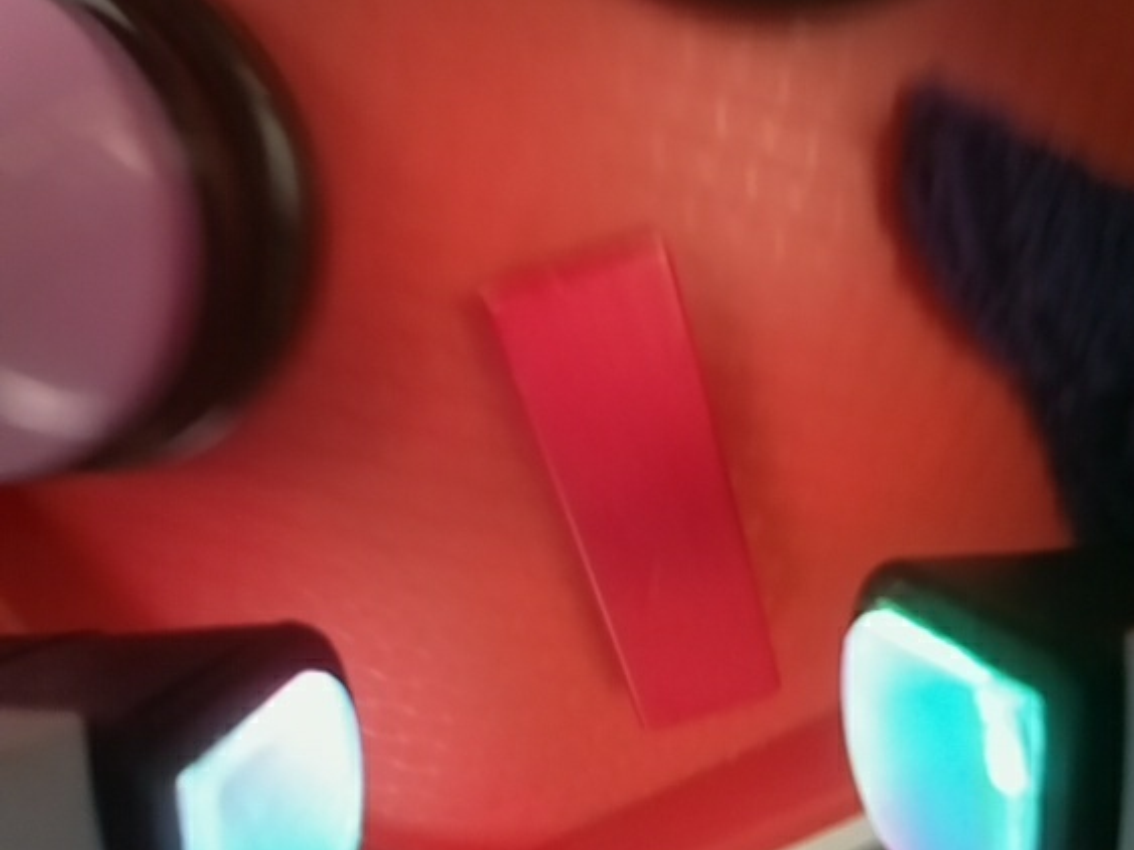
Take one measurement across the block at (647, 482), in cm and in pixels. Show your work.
Actual span ≈ 3.1 cm
Endpoints: (562, 510), (721, 459)
Span in the image = sqrt((721 - 562)^2 + (510 - 459)^2) = 167 px
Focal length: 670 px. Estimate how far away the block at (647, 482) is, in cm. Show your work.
Depth = focal length * actual span / span in the image = 670 * 3.1 / 167 = 12.4 cm
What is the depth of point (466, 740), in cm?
14.6
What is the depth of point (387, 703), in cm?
14.1
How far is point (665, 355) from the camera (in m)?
0.116
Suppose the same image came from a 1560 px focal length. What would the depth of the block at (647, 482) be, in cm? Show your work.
Depth = focal length * actual span / span in the image = 1560 * 3.1 / 167 = 29.0 cm
